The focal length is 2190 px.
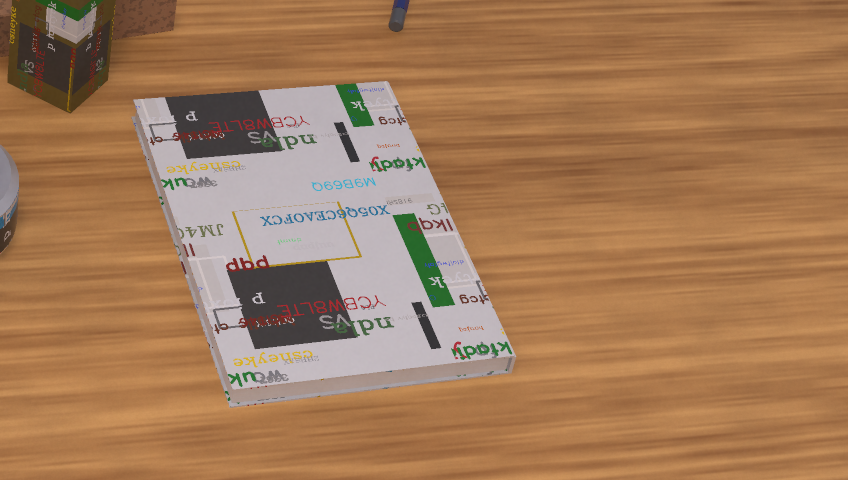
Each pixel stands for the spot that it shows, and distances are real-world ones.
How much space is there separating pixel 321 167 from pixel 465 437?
184 millimetres

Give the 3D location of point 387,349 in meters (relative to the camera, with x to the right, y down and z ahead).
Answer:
(-0.018, 0.053, 1.064)

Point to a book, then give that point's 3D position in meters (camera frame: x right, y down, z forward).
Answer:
[316,243], at (-0.054, 0.002, 1.110)

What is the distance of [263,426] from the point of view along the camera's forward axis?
1.032 m

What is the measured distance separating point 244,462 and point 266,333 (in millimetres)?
73

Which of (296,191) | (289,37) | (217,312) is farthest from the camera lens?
(289,37)

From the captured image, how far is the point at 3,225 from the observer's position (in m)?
1.066

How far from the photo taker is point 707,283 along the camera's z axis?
1.159 metres

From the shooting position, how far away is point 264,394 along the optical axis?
3.414ft

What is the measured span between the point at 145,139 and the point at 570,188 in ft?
0.760

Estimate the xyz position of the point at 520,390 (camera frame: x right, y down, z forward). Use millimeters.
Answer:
(47, 74, 1078)

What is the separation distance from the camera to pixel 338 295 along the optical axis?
1.086m

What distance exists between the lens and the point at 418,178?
116.0 centimetres

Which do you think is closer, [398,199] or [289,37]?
[398,199]

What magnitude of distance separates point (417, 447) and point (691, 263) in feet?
0.698

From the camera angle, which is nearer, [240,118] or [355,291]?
[355,291]

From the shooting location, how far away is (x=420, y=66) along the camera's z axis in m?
1.251

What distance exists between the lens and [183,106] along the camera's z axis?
1.170 metres
